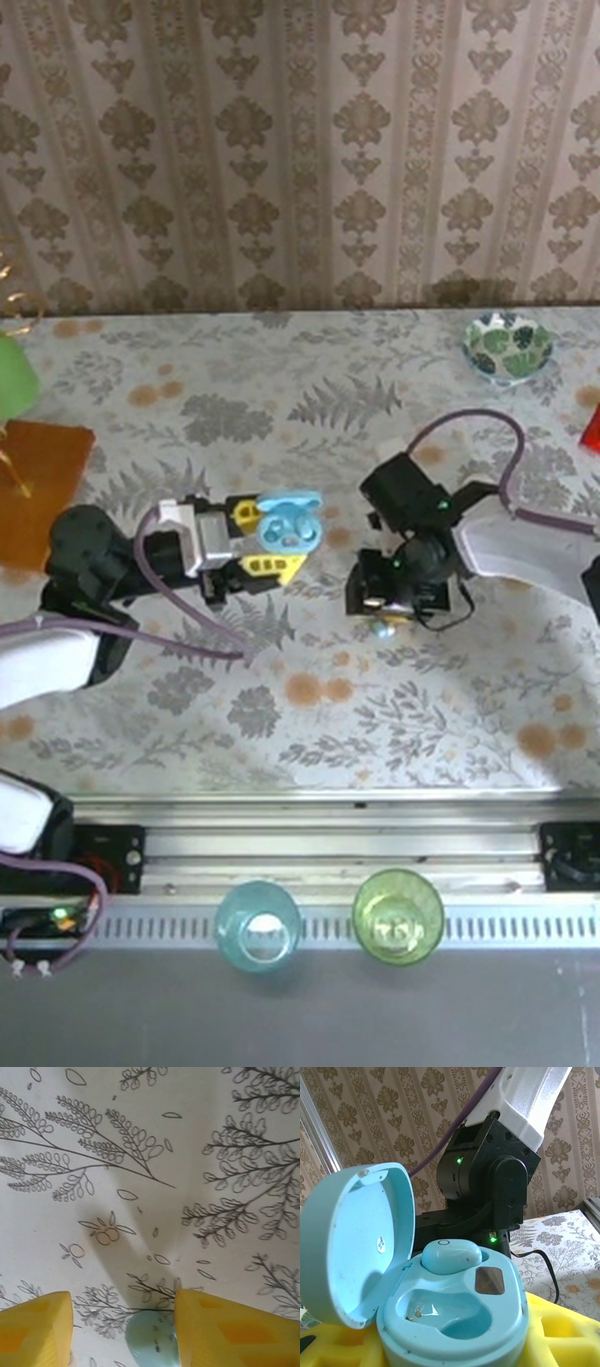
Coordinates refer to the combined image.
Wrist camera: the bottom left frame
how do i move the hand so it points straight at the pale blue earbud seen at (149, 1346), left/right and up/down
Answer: right: 0.009 metres and down: 0.018 metres
